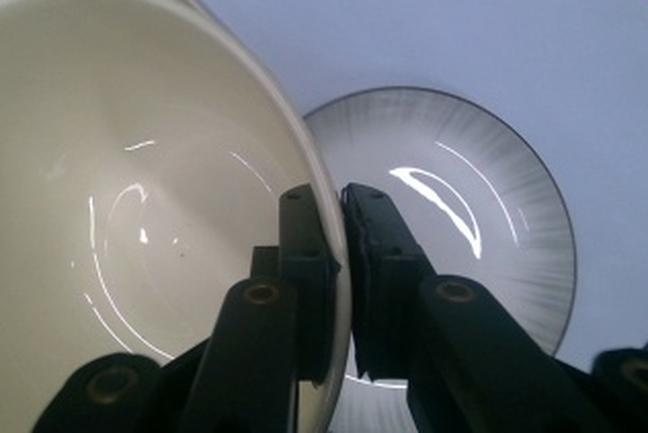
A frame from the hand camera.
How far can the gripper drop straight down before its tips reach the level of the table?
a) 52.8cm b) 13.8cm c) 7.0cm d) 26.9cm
b
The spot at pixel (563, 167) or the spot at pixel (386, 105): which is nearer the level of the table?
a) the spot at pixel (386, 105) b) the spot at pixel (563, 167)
b
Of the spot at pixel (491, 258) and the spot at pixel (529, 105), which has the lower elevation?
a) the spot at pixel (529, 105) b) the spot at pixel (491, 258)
a
